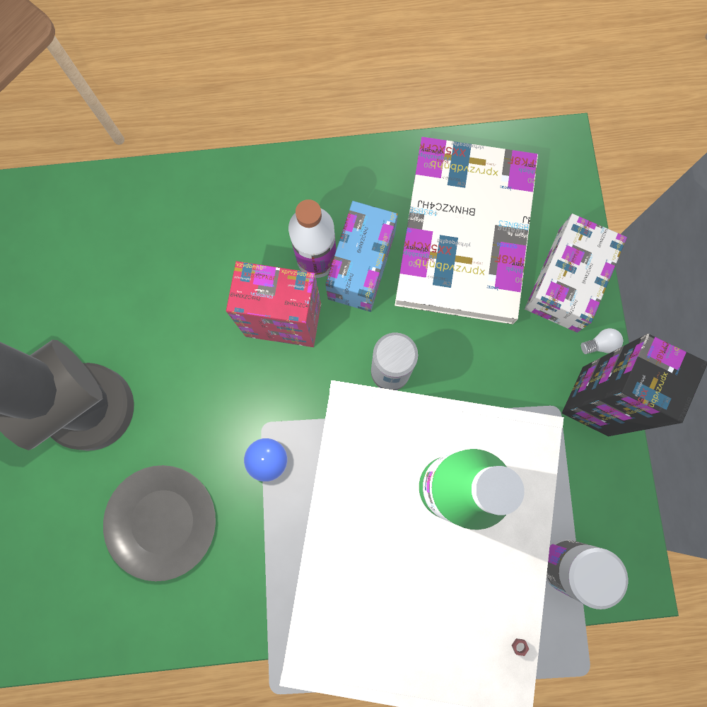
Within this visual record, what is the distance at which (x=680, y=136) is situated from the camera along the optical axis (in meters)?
1.823

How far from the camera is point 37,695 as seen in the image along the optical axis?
5.153 feet

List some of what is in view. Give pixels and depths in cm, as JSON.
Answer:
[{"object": "book", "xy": [467, 230], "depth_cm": 92.9}]

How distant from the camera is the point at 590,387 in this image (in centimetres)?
83.1

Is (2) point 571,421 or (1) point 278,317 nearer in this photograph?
(1) point 278,317

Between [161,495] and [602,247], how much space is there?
66.6 centimetres

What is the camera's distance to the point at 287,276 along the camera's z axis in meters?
0.799

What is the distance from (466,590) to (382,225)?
1.535ft

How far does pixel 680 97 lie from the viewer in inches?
72.58

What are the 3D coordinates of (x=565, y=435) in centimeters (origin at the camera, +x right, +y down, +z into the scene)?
(28.4, 11.0, 90.6)

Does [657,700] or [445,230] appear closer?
[445,230]

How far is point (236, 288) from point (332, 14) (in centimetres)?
140.8

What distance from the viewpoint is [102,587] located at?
87.4 centimetres

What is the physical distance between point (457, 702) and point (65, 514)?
0.560 metres

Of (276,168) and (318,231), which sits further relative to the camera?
(276,168)

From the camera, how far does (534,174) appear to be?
3.097 feet

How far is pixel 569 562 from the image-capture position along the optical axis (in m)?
0.770

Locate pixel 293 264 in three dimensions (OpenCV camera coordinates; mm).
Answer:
(-85, -126, 953)
